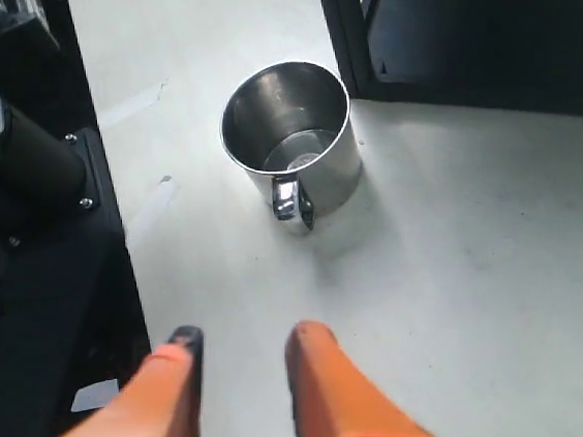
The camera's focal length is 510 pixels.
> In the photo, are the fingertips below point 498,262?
yes
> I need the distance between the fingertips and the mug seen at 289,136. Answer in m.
~0.295 m
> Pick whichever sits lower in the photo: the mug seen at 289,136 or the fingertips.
the fingertips
